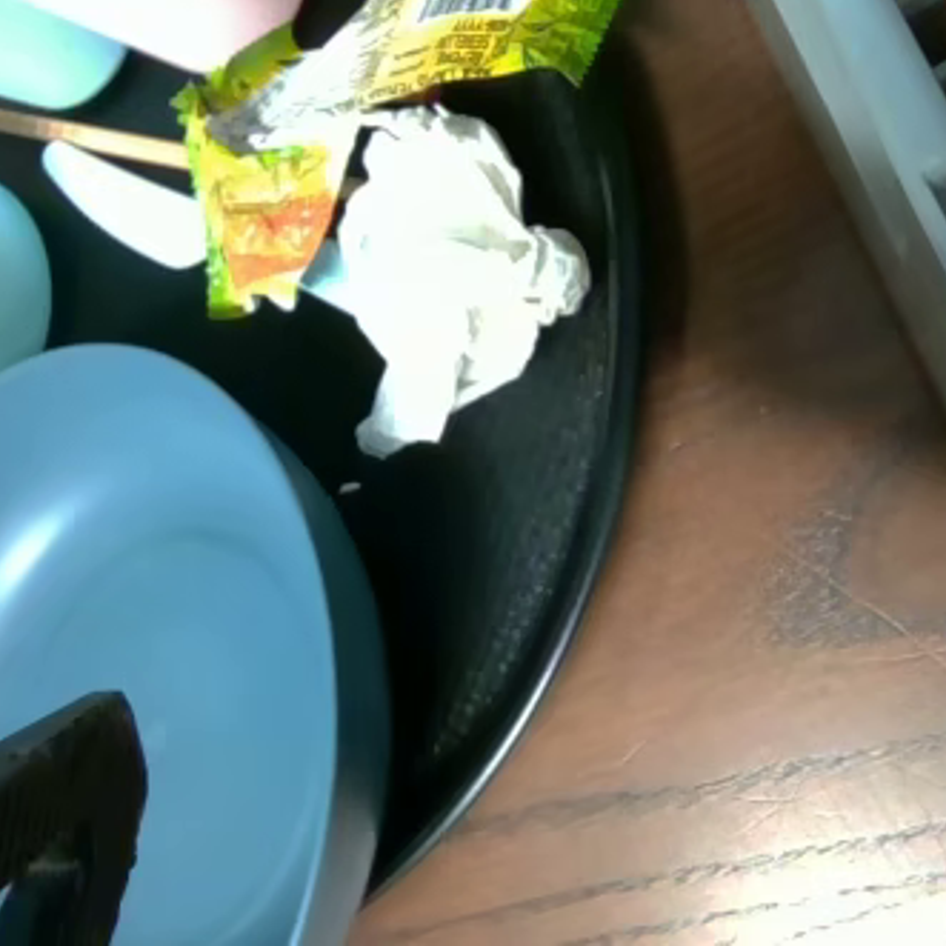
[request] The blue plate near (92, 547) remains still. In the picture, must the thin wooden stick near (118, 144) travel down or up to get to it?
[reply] down
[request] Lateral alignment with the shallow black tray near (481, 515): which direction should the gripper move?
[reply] left
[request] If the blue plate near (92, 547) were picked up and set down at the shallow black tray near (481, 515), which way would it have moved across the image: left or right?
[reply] right
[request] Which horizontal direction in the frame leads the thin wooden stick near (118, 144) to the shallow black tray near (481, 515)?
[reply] right
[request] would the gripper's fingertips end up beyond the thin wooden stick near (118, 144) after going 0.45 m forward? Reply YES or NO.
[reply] YES
